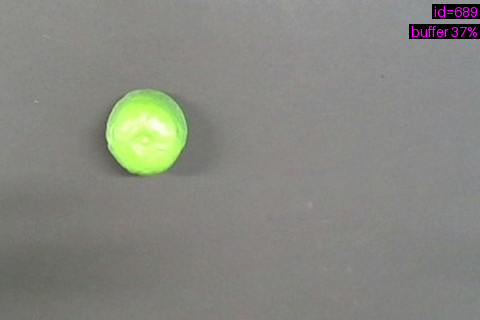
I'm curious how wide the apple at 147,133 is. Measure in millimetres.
71 mm

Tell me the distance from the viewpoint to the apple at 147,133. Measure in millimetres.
452 mm

